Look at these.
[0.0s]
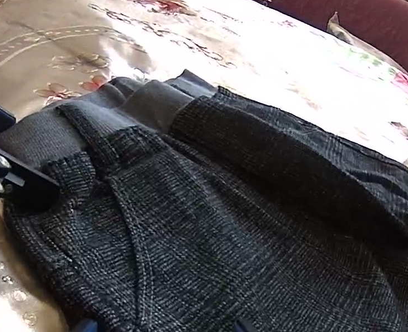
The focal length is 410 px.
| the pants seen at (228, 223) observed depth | 9.1 inches. |
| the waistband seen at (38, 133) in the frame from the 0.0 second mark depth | 8.7 inches. |
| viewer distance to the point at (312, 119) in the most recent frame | 18.0 inches. |
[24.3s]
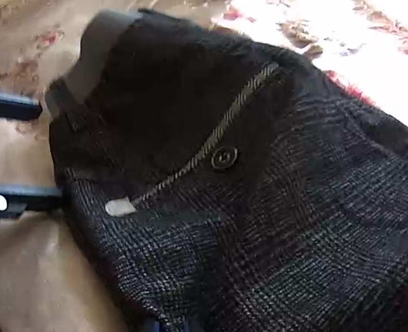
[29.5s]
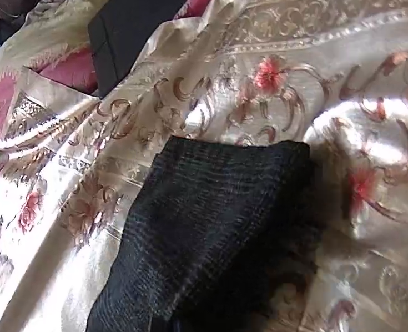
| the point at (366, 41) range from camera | 6.1 inches. |
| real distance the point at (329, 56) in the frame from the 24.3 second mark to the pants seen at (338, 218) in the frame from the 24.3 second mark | 7.6 inches. |
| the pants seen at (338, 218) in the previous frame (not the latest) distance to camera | 7.3 inches. |
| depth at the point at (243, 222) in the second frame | 7.7 inches. |
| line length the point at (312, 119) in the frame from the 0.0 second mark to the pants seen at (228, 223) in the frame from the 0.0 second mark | 10.5 inches. |
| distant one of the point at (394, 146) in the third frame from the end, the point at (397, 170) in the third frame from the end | The point at (394, 146) in the third frame from the end. |
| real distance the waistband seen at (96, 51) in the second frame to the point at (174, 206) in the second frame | 5.7 inches. |
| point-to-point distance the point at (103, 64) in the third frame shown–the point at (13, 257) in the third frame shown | 13.5 inches. |
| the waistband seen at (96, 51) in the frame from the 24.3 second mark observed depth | 11.7 inches. |
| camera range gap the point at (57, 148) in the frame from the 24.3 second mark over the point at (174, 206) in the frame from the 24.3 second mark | 2.1 inches. |
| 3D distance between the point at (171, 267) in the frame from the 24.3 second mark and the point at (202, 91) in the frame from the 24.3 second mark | 4.5 inches. |
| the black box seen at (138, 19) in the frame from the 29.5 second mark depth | 19.3 inches. |
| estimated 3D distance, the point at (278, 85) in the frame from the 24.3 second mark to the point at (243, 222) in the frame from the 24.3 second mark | 3.4 inches. |
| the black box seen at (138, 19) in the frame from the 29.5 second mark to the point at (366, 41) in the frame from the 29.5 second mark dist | 15.3 inches. |
